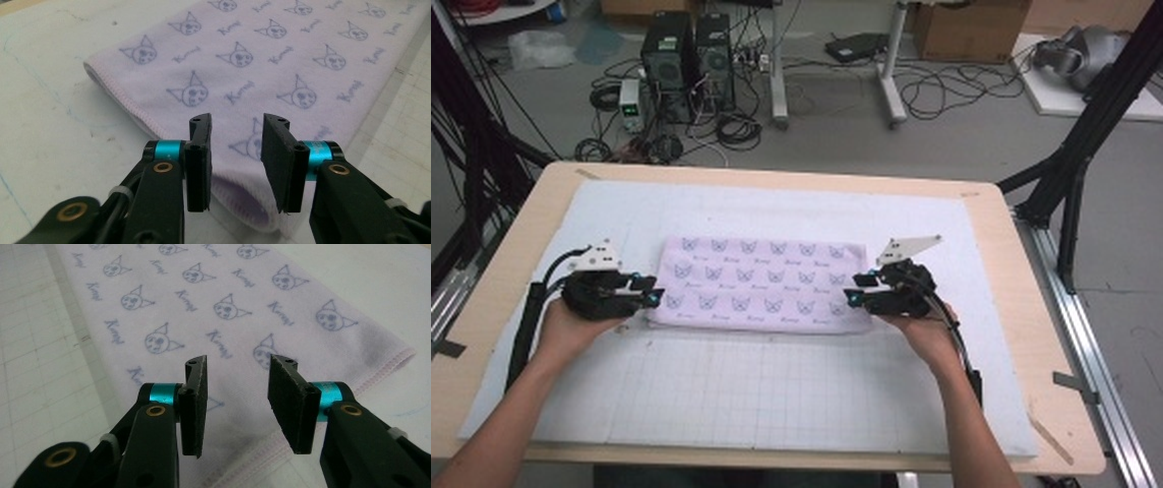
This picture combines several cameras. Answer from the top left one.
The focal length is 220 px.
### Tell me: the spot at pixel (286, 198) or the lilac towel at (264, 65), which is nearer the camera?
The spot at pixel (286, 198)

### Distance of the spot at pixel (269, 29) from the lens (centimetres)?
Approx. 20.9 centimetres

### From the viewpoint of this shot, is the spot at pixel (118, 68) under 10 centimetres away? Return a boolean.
False

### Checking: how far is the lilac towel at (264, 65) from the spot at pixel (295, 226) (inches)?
Approx. 4.7 inches

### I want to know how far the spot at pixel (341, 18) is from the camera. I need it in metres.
Approx. 0.225 metres

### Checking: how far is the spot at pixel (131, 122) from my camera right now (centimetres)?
Approx. 16.2 centimetres

